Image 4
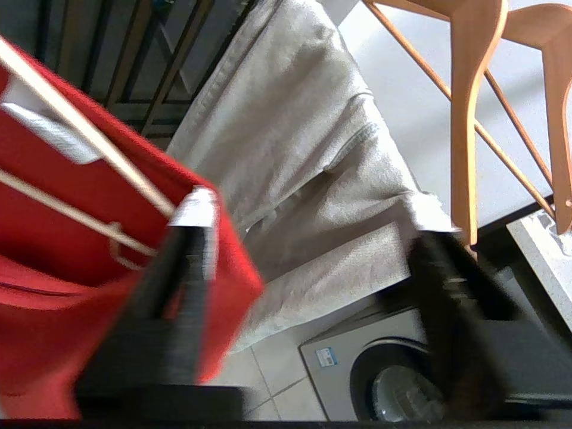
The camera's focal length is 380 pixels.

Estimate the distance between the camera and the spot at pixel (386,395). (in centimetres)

I'd estimate 119.1 cm.

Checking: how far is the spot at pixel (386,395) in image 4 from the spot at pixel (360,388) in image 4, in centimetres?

They're about 9.6 cm apart.

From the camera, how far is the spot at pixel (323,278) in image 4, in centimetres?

Approximately 41.0 cm.

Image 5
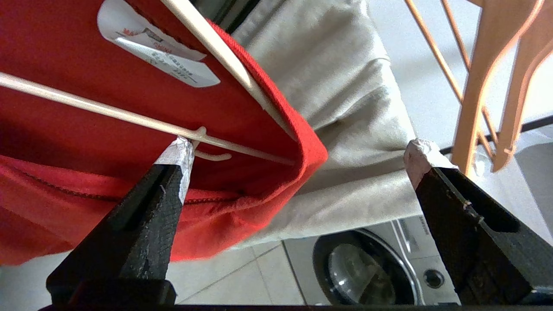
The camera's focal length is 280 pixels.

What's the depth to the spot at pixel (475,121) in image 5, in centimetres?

It's about 25.7 cm away.

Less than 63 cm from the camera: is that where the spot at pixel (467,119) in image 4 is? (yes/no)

Yes

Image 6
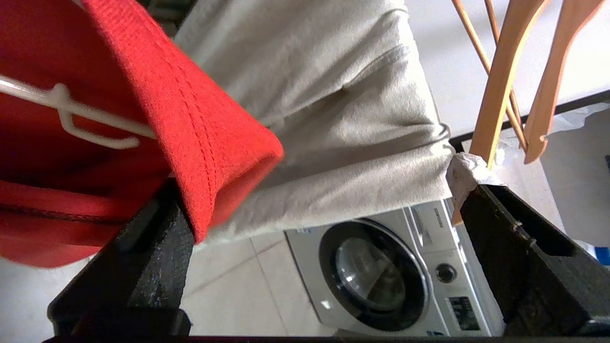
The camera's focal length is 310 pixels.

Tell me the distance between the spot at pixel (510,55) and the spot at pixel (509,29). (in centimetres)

Roughly 2.0 cm.

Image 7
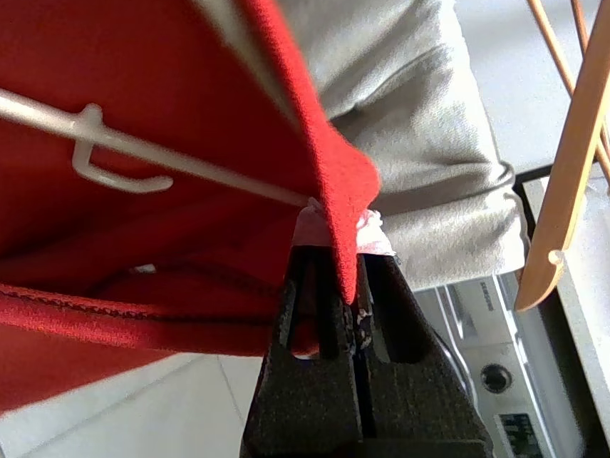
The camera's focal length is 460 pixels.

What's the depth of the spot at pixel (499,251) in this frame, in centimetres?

It's roughly 28.2 cm from the lens.

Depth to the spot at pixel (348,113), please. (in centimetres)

32.5 cm, roughly.

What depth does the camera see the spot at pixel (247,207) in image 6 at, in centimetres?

I'd estimate 44.3 cm.

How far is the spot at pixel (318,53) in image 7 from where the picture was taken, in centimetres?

Somewhere near 31.8 cm.

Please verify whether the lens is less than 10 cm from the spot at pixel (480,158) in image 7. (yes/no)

No

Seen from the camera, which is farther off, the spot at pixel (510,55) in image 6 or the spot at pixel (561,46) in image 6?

Probably the spot at pixel (561,46) in image 6.

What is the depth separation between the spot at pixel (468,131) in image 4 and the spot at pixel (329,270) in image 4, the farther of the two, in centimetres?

By about 9.4 cm.

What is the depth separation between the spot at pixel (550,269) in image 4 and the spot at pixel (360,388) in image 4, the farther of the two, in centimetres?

The spot at pixel (360,388) in image 4 is farther by 25.3 cm.

